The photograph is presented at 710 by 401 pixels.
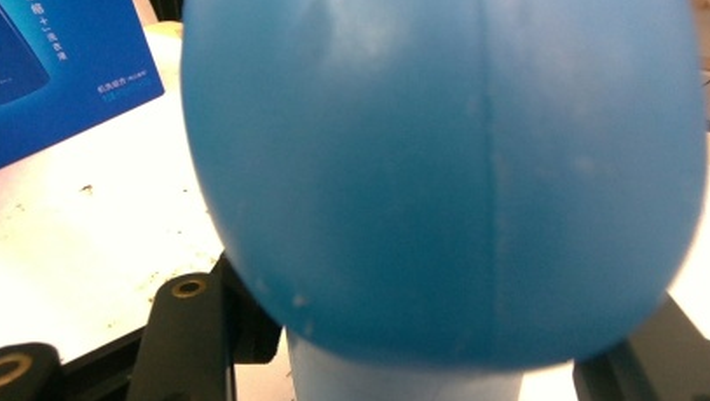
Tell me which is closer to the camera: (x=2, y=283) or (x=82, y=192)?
(x=2, y=283)

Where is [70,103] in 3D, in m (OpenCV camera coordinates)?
(-0.241, -0.082, 0.315)

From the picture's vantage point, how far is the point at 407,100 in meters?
0.042

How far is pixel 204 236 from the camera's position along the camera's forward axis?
0.758 ft

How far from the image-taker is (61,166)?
294 millimetres

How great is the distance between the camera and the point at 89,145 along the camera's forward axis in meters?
0.316

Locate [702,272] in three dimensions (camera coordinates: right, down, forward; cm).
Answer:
(18.0, 3.8, 19.8)

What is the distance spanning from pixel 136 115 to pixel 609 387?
1.298ft

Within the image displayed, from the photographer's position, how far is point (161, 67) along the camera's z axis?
44.1 cm

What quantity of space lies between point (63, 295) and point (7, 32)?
208 millimetres

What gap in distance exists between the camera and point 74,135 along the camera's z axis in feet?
1.072

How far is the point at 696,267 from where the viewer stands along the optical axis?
0.201 metres

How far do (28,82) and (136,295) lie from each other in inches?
8.48

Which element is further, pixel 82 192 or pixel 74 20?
pixel 74 20

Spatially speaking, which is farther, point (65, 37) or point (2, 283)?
point (65, 37)

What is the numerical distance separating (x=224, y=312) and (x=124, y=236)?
199 mm

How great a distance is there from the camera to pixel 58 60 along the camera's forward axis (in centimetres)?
29.8
